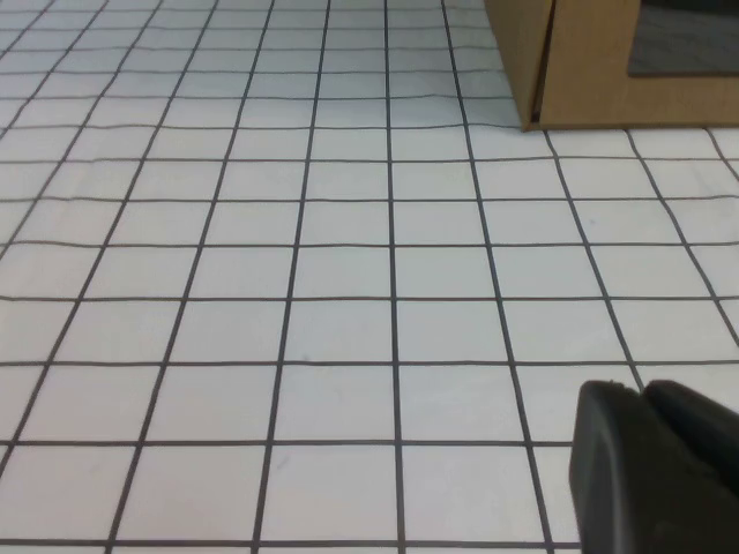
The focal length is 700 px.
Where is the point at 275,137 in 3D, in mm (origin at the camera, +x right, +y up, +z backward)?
(-47, 81, -381)

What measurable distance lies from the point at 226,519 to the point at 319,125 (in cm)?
24.3

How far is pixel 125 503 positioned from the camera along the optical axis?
214 millimetres

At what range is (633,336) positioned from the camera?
0.891 feet

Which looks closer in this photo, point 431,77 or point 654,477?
point 654,477

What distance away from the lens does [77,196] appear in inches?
13.23

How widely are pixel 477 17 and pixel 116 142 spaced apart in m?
0.277

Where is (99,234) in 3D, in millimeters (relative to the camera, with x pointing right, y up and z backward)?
(-117, 23, -314)

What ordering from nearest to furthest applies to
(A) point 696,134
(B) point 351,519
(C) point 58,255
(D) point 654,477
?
(D) point 654,477 → (B) point 351,519 → (C) point 58,255 → (A) point 696,134

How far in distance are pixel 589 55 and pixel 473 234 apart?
0.120 m

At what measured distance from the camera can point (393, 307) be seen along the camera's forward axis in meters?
0.281

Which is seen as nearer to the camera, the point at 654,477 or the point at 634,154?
the point at 654,477

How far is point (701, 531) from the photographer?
0.072 m

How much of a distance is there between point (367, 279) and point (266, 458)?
3.74 inches

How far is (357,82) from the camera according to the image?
0.431m

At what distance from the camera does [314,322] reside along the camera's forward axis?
10.78 inches

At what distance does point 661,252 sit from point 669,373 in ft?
0.240

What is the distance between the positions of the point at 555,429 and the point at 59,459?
0.163 metres

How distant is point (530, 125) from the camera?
38.4 cm

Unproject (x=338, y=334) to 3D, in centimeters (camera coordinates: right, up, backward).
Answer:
(-0.9, -1.8, -26.9)

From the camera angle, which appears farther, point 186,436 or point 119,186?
point 119,186

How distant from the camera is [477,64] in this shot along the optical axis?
0.451m

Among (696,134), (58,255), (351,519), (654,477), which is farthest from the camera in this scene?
(696,134)
